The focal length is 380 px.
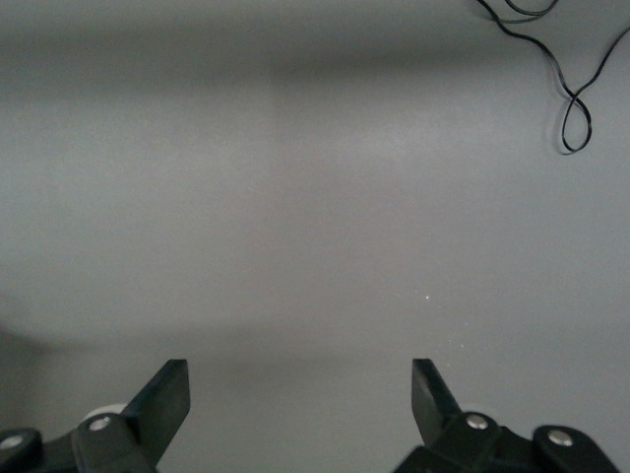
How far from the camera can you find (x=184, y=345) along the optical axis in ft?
1.82

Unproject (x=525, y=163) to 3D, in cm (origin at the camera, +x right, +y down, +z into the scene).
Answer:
(28.4, -10.2, 51.7)

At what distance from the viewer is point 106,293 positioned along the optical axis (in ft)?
1.81

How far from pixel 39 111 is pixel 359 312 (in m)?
0.54

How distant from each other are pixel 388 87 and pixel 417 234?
20.4cm

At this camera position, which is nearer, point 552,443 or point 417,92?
point 552,443

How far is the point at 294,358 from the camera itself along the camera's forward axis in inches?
21.71

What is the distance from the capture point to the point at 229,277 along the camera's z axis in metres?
0.54

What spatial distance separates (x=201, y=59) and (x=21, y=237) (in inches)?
14.47

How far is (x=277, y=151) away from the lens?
0.53 m

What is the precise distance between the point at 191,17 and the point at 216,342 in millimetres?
456

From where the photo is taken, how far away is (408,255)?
533 millimetres

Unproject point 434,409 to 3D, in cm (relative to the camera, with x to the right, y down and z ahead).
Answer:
(3.6, 5.3, 11.7)

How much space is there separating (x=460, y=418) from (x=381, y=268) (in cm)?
43.0

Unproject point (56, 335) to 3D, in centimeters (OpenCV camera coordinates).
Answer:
(-38.8, 14.5, 56.1)

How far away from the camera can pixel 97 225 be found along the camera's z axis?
1.786 feet

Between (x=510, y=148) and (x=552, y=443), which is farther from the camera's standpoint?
(x=510, y=148)

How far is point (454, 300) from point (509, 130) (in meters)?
0.24

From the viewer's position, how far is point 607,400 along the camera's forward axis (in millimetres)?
541

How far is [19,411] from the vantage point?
0.57 metres

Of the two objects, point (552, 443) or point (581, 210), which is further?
point (581, 210)
